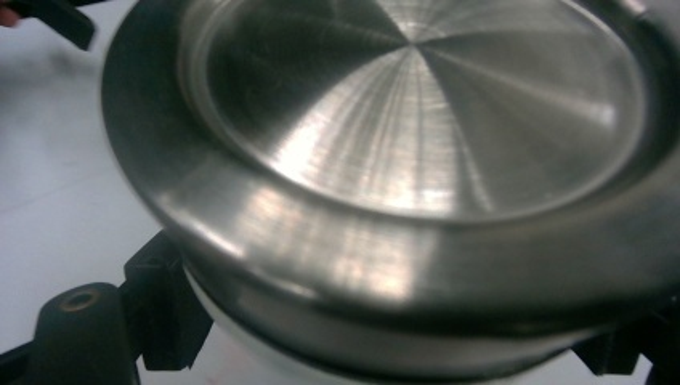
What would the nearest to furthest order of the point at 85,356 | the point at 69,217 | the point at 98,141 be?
the point at 85,356 < the point at 69,217 < the point at 98,141

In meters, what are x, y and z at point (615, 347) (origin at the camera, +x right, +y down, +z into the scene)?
(0.055, 0.031, 0.069)

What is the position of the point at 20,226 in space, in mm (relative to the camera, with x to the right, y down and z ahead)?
(-186, 20, 202)

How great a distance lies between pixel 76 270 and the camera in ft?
0.61

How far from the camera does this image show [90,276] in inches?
7.20

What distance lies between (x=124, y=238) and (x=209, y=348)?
0.280 feet

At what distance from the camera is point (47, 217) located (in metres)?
0.21

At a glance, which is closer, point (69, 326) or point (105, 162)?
point (69, 326)

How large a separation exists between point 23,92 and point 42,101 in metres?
0.02

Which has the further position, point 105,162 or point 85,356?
point 105,162

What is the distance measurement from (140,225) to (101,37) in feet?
0.76

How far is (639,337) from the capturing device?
0.222 ft

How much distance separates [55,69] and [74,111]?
6.7cm

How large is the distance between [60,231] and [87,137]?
3.14 inches

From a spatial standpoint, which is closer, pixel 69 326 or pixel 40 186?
pixel 69 326

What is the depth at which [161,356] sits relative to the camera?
71mm

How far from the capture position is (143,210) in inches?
8.19

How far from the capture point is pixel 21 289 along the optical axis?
0.18 metres

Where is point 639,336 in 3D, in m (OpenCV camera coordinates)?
(0.058, 0.028, 0.068)

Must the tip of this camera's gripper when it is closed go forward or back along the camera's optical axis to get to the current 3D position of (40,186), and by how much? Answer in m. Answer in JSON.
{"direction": "forward", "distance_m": 0.107}

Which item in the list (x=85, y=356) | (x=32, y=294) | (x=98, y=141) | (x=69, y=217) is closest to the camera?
(x=85, y=356)

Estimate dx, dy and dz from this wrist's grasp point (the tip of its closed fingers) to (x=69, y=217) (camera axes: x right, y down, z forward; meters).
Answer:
(-0.169, 0.008, 0.093)

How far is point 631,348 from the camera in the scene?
0.07 metres

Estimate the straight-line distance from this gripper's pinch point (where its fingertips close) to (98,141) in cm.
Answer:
22.5

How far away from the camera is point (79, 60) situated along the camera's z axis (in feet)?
0.99

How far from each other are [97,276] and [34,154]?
119mm

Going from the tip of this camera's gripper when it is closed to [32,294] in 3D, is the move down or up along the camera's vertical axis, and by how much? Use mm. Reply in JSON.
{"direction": "down", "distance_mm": 46}
